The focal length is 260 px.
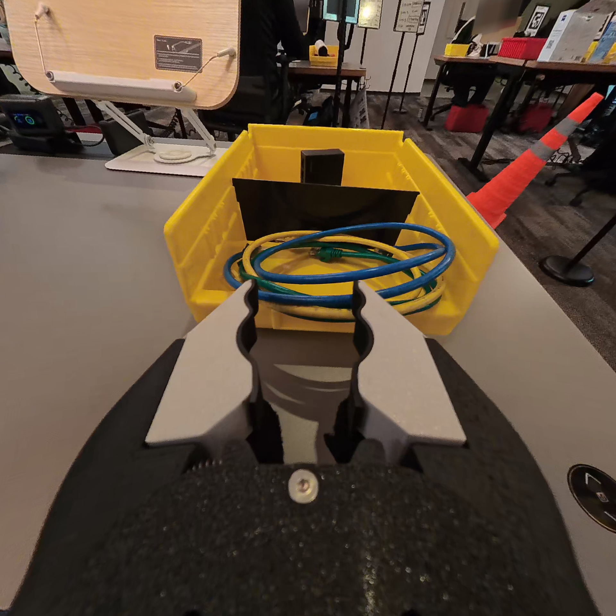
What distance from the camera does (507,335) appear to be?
0.800 feet

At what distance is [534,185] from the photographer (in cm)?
226.7

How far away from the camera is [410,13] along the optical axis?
2655 mm

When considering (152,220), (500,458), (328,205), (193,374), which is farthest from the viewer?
(152,220)

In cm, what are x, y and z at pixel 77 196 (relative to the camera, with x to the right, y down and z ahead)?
(-36.4, -17.7, 40.9)

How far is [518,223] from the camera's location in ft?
5.840

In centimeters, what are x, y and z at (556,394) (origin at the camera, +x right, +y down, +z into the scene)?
(19.6, 6.8, 20.3)

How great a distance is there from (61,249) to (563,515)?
51.3cm

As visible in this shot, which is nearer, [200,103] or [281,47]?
[200,103]

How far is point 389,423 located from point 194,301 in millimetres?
166

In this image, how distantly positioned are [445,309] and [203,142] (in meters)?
0.690

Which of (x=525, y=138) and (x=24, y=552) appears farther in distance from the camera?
(x=525, y=138)

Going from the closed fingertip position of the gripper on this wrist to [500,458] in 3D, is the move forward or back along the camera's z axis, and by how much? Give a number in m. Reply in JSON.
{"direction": "back", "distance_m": 0.095}

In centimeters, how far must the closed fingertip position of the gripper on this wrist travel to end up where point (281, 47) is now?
215.5

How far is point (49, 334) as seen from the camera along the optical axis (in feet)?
0.740

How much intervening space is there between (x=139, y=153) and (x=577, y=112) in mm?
1925

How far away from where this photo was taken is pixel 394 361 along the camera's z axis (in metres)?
0.082

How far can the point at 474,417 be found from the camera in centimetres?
6.6

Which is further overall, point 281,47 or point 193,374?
point 281,47

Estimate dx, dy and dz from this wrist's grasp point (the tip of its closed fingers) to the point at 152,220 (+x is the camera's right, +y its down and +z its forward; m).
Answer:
(-0.219, -0.109, 0.214)

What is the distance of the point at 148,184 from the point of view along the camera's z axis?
1.478ft

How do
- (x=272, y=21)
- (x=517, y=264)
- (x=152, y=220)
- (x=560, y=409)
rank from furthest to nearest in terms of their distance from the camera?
(x=272, y=21) > (x=152, y=220) > (x=517, y=264) > (x=560, y=409)

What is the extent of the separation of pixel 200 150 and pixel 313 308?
0.593 metres

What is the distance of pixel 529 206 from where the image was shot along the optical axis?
1977mm

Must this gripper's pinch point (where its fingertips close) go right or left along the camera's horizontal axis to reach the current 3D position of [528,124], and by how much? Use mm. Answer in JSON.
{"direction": "right", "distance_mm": 3002}

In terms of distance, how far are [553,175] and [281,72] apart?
8.700 ft

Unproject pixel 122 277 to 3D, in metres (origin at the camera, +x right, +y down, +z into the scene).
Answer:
(-0.202, -0.033, 0.281)
